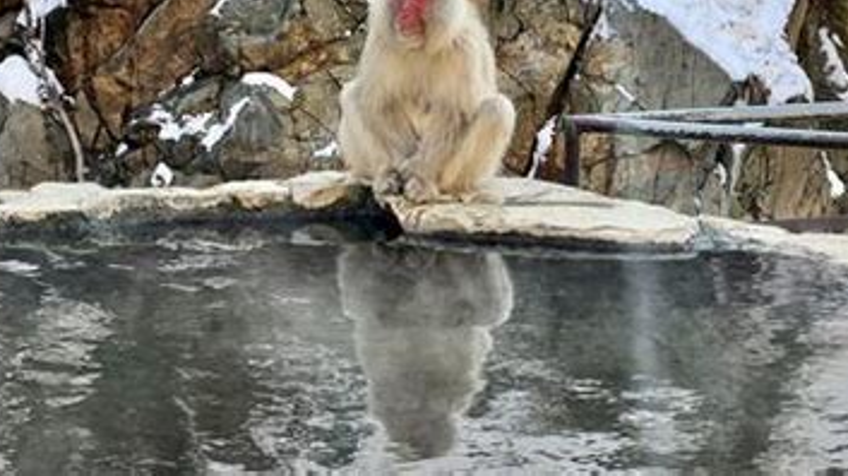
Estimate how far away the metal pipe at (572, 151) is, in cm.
539.5
